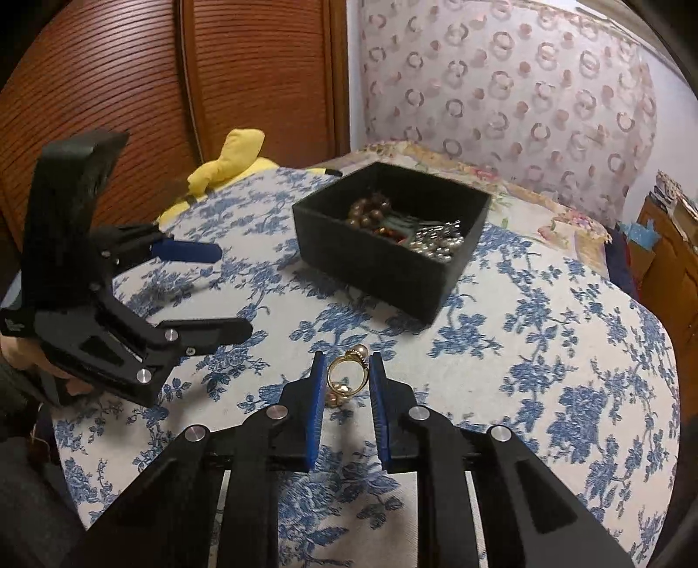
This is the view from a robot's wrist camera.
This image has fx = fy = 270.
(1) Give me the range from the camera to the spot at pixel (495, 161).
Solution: about 158.3 centimeters
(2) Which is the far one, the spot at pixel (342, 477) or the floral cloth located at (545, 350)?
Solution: the floral cloth located at (545, 350)
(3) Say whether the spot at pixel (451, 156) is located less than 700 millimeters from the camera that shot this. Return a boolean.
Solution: false
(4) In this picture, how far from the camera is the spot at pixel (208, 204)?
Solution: about 35.2 centimeters
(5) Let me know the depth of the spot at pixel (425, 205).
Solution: about 25.5 centimeters
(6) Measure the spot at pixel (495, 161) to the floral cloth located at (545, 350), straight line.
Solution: about 198.6 centimeters
